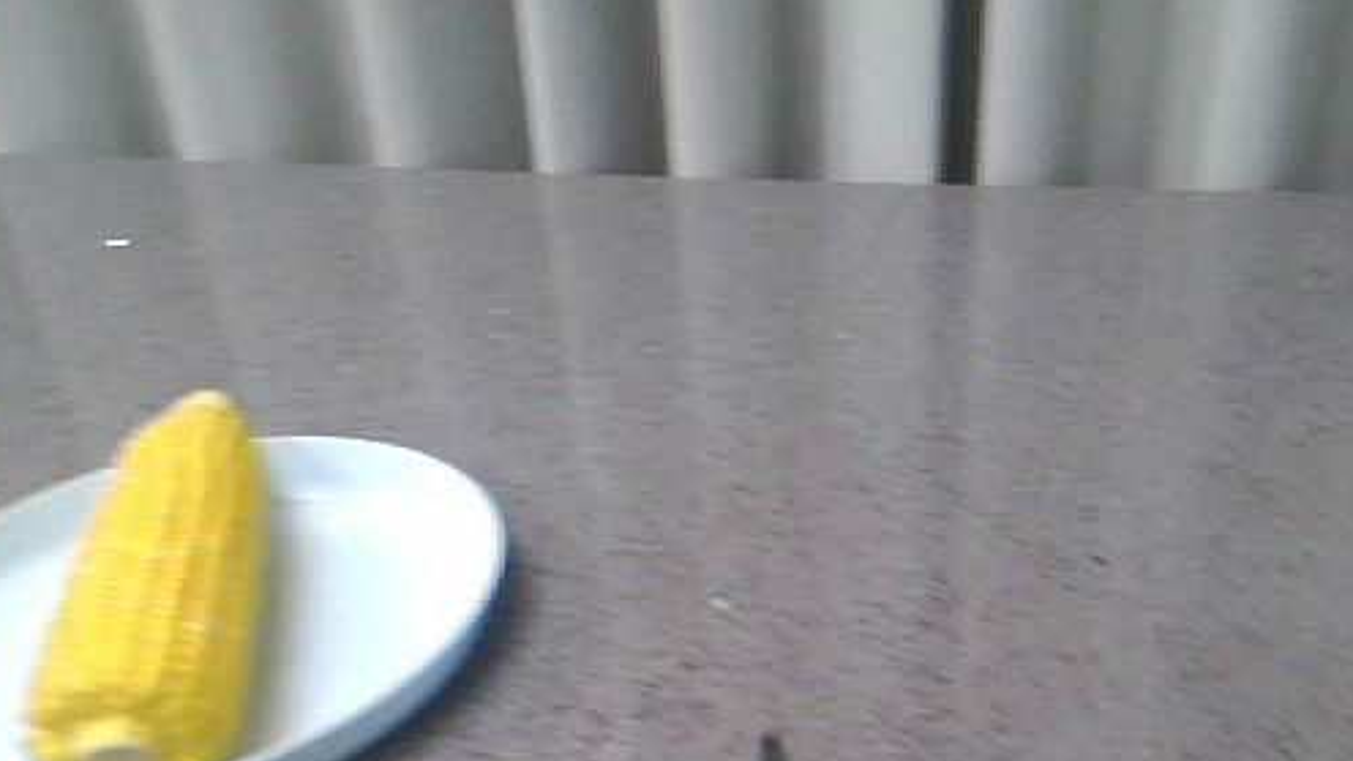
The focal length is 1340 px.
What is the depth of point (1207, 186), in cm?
71.1
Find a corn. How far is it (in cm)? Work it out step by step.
Location: (140, 685)
Opposite edges: (72, 567), (255, 628)
Size in pixels = √((255 - 72)² + (628 - 567)²) = 193 px
True size ≈ 5.0 cm
Distance from the camera = focal length · true size / size in pixels = 1340 · 5.0 / 193 = 34.7 cm
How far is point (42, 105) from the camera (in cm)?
87.9
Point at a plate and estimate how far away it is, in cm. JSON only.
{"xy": [388, 544], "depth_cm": 44.1}
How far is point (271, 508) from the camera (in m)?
0.464
